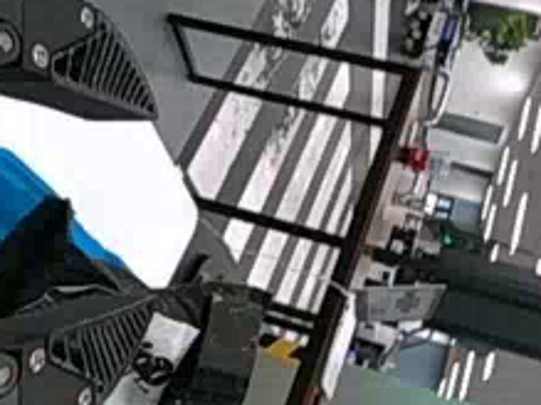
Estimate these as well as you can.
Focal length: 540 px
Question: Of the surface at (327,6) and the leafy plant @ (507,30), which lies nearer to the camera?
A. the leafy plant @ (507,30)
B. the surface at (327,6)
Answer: B

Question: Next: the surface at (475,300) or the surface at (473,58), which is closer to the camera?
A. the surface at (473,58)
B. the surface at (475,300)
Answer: B

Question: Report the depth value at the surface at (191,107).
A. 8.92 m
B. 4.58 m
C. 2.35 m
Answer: C

